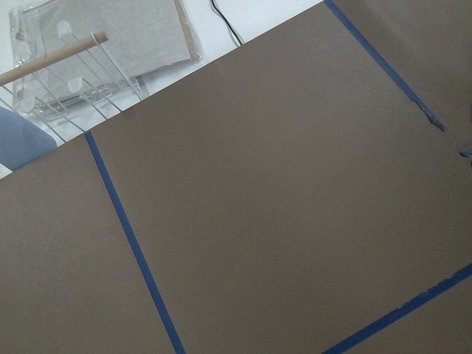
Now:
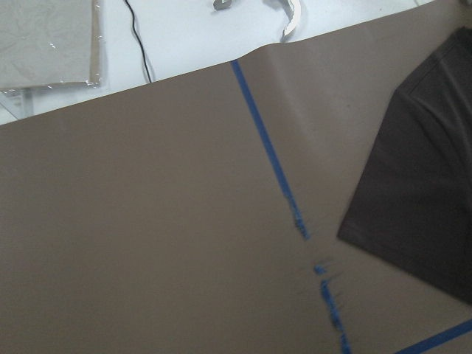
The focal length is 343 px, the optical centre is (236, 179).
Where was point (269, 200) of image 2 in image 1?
[398, 106]
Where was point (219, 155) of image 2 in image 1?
[340, 79]
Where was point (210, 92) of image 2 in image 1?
[315, 29]
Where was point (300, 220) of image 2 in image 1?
[433, 117]
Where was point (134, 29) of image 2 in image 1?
[214, 5]
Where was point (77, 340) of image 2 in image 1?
[265, 252]
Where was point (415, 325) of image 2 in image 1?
out of view
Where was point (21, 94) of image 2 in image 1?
[136, 82]
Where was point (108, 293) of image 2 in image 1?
[279, 210]
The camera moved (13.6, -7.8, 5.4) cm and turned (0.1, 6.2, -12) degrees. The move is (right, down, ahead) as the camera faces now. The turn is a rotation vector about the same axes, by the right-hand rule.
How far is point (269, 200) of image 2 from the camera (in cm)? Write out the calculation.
In image 1: (398, 106)
Lens distortion: small
Corrected for the turn = (398, 106) rotated by (-0.1, -6.2, 12) degrees = (366, 140)
Shift in x = 366 - 269 = 97 px
Pixels from centre = 366 - 236 = 130 px
Depth = (focal length * move right - pixels from centre * move ahead) / shift = (343 * 13.6 - 130 * 5.4) / 97 = (4664.8 - 702) / 97 = 3962.8 / 97 = 40.9 cm
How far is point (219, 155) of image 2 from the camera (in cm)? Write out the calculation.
In image 1: (340, 79)
Lens distortion: small
Corrected for the turn = (340, 79) rotated by (-0.1, -6.2, 12) degrees = (319, 102)
Shift in x = 319 - 219 = 100 px
Pixels from centre = 319 - 236 = 83 px
Depth = (focal length * move right - pixels from centre * move ahead) / shift = (343 * 13.6 - 83 * 5.4) / 100 = (4664.8 - 448.2) / 100 = 4216.6 / 100 = 42.2 cm
